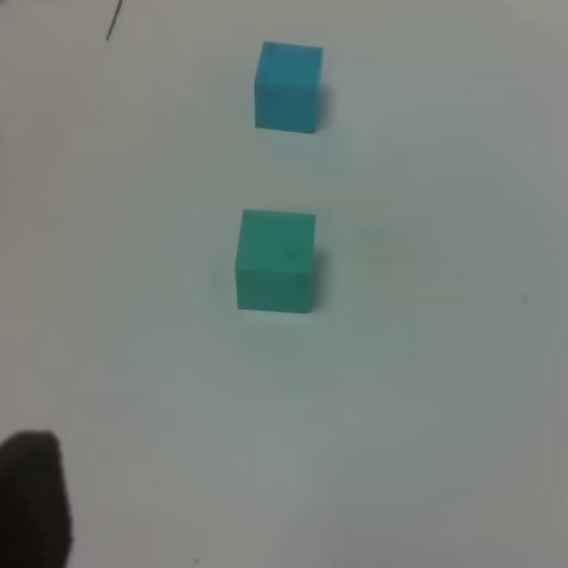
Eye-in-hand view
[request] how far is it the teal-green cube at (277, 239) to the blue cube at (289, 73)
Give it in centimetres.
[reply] About 13.6 cm
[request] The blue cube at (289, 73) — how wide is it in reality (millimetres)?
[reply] About 42 mm
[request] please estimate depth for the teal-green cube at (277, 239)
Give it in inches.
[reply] About 15.9 in
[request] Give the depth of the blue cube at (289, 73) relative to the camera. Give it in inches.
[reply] About 19.2 in
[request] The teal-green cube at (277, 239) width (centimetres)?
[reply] About 4.0 cm
